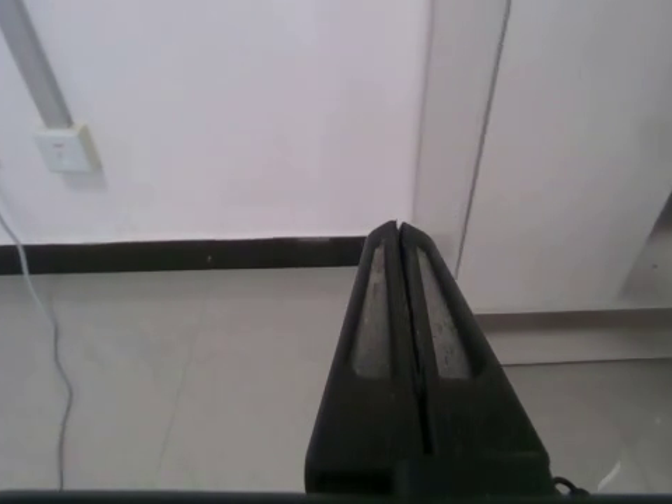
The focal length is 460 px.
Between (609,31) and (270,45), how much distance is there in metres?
0.416

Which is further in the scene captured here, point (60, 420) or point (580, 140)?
point (60, 420)

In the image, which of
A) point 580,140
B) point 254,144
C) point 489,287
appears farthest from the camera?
point 254,144

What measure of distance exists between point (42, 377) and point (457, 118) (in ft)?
2.278

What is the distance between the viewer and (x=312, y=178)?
29.56 inches

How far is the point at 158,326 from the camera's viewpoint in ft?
2.492

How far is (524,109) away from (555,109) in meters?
0.031

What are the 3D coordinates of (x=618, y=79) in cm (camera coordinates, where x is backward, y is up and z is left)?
(-40.8, 16.0, -26.1)

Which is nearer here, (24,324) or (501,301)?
(501,301)

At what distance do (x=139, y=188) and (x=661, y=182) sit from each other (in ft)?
2.383

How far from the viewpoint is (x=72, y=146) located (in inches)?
26.76

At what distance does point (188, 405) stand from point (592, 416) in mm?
588

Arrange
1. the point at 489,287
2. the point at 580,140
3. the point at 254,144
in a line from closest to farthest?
the point at 580,140, the point at 489,287, the point at 254,144

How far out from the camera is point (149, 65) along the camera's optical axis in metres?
0.636

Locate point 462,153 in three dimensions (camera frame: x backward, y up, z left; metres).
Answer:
(-0.482, 0.106, -0.135)

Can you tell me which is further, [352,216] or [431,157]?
[352,216]

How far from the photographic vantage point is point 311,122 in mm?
692

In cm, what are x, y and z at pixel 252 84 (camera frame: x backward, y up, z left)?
(-65.7, 23.8, 11.9)

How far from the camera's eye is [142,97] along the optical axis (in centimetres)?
66.2

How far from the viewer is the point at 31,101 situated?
2.157 feet

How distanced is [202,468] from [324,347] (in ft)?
0.782

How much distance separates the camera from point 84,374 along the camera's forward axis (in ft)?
2.303

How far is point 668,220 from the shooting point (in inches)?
28.68
